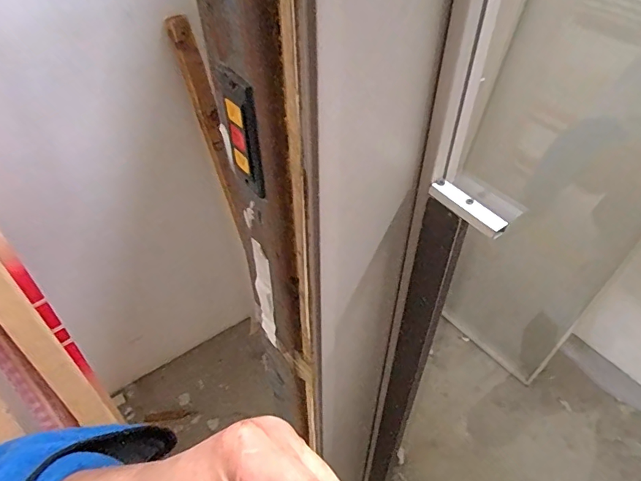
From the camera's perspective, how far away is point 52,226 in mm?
1440

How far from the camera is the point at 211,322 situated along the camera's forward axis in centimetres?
181.2

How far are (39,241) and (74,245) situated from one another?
10.4 centimetres

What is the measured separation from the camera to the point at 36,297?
41.52 inches

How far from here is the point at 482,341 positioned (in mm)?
1663

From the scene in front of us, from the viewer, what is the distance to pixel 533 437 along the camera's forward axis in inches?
57.67

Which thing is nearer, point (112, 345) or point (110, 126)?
point (110, 126)

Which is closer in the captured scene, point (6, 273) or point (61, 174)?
point (6, 273)

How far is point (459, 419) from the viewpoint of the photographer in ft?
4.935

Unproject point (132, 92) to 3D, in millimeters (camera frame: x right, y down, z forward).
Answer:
(-513, -407, 1242)

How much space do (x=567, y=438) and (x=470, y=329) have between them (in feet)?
1.594

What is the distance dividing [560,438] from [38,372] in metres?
1.600

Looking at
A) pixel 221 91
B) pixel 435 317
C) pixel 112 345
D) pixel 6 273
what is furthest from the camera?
pixel 112 345

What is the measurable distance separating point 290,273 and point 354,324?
0.102 meters

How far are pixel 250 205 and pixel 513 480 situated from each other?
57.25 inches

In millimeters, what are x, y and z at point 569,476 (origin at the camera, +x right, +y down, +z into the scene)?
(821, 778, 1380)

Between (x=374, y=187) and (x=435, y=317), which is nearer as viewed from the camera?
(x=374, y=187)

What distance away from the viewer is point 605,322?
155.6 centimetres

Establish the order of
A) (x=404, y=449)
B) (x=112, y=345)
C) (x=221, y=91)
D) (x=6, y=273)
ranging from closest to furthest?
(x=221, y=91) → (x=6, y=273) → (x=404, y=449) → (x=112, y=345)

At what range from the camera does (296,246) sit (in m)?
0.379

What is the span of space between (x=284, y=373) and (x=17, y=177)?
1.053 metres

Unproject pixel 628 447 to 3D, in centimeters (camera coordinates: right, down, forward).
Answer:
(107.2, 72.2, 144.6)

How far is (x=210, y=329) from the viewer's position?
1.819 meters
